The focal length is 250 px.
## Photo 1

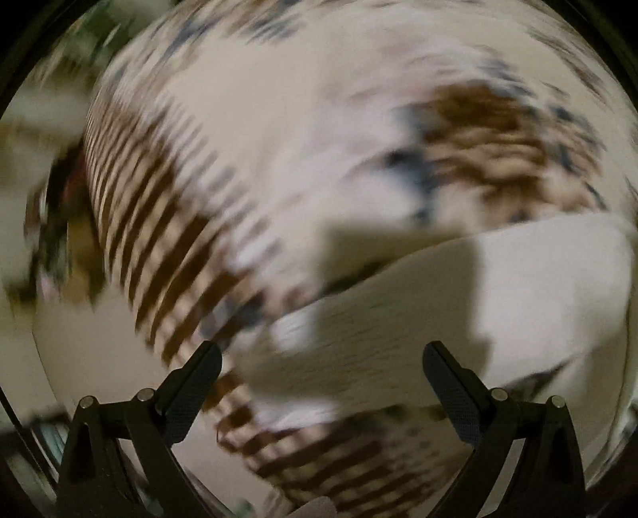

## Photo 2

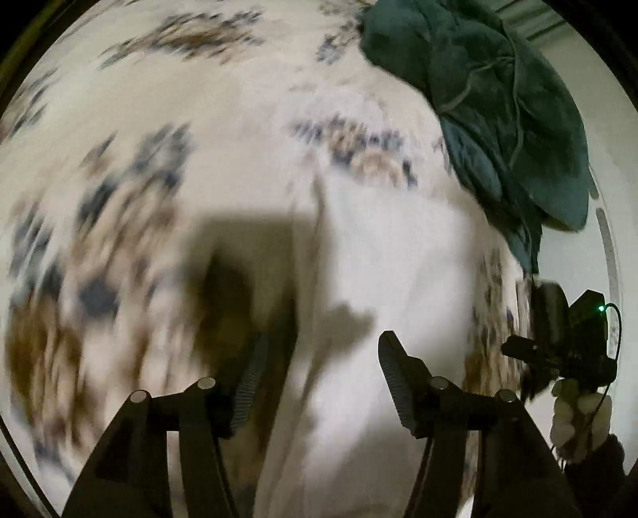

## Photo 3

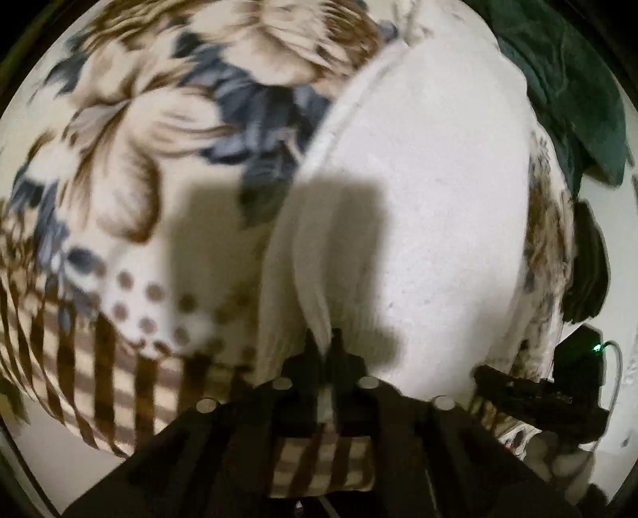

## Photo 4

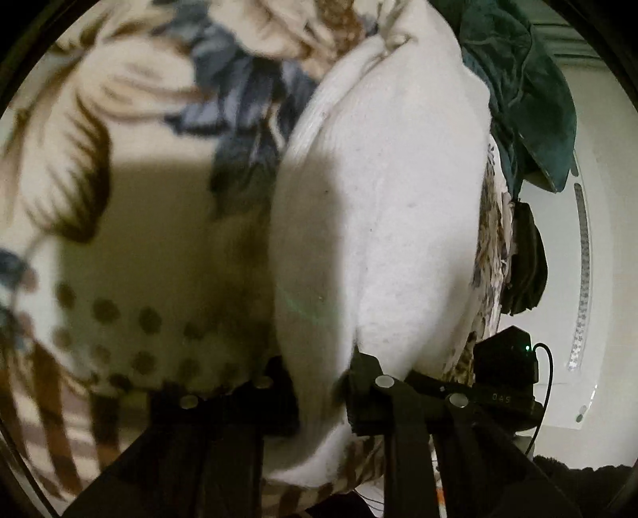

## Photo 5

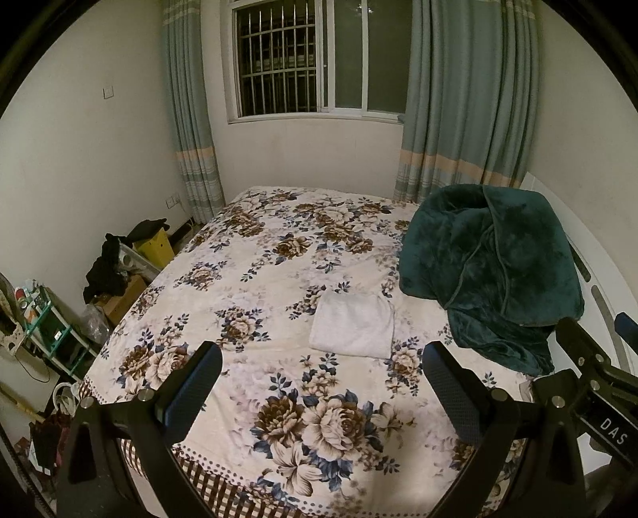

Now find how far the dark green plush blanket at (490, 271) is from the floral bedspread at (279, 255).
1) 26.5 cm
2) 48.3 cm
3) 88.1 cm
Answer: 3
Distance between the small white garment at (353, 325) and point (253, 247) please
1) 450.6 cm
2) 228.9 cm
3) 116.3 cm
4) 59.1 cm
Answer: 4
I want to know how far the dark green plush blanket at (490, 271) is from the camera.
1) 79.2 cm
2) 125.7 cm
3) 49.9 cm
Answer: 1
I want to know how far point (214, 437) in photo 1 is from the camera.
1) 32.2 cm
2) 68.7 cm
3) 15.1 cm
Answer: 3
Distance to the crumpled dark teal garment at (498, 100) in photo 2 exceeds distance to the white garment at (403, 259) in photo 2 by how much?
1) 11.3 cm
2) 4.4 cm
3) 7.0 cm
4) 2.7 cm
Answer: 1
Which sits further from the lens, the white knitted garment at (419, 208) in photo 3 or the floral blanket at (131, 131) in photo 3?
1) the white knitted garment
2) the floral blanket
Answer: 1
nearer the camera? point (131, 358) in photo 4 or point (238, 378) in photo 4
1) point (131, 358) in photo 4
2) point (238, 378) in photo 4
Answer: 1
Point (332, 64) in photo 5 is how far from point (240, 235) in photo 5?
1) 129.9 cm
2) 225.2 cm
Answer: 1
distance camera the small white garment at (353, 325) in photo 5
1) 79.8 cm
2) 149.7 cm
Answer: 1
